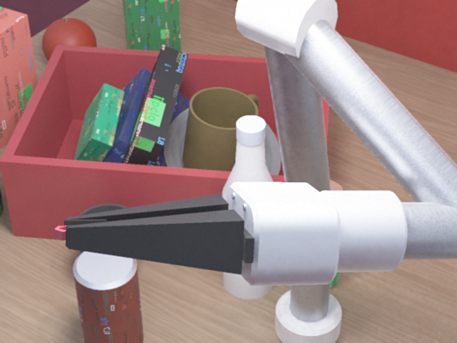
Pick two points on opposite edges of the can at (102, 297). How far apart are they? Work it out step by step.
Real size ≈ 6.4 cm
Edge pixels: (77, 300), (139, 294)
Apparent size = sqrt((139 - 77)^2 + (300 - 294)^2) = 62 px
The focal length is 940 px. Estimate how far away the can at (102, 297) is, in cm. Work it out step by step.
Depth = focal length * real size / apparent size = 940 * 6.4 / 62 = 97.0 cm
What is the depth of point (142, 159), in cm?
110.8
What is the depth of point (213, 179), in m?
1.082
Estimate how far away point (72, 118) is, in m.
1.365
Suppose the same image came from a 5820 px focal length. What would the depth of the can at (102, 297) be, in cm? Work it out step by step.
Depth = focal length * real size / apparent size = 5820 * 6.4 / 62 = 600.8 cm
